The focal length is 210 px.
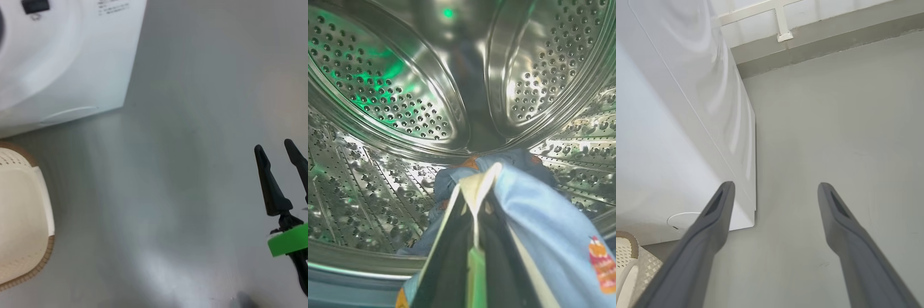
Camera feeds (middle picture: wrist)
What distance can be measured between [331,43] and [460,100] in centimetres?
21.5

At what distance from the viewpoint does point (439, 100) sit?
37.8cm

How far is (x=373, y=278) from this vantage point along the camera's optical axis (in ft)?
0.530

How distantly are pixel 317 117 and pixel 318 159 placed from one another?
82mm

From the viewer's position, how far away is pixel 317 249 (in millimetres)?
161

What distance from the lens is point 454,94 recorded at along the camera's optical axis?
1.186 feet

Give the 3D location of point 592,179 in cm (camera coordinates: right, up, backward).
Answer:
(18.0, -3.7, -28.0)

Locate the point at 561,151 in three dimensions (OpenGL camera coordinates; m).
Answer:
(0.173, 0.004, -0.355)

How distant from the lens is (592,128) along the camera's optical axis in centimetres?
32.2

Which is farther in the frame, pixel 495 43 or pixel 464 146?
pixel 464 146

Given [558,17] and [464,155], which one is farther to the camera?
[464,155]

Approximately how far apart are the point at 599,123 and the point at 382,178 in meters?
0.359

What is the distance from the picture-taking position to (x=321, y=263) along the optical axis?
0.153 metres

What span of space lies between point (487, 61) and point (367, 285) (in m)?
0.307

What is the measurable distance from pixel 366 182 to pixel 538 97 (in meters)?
0.326

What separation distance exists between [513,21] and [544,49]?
0.240 ft

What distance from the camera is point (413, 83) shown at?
362mm

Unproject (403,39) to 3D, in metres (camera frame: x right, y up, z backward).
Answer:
(-0.085, 0.166, -0.309)

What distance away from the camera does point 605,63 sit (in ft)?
1.062

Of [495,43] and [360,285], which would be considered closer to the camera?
[360,285]

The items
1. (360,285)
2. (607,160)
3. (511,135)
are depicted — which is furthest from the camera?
(511,135)

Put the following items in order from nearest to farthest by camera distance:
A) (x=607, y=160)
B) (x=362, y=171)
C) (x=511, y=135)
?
(x=607, y=160)
(x=362, y=171)
(x=511, y=135)

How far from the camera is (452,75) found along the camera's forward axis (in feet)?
1.105
